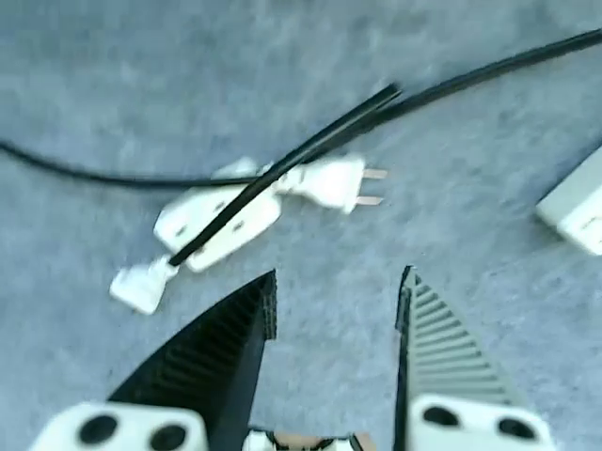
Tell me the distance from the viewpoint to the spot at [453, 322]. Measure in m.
Around 0.105 metres
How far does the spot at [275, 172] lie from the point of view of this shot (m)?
Around 0.171 metres
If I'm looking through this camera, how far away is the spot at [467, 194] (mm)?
Around 192 millimetres
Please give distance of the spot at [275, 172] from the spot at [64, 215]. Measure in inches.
Around 4.1 inches
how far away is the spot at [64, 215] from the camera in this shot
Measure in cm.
Around 19.7 centimetres
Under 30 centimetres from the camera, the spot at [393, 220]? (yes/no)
Yes
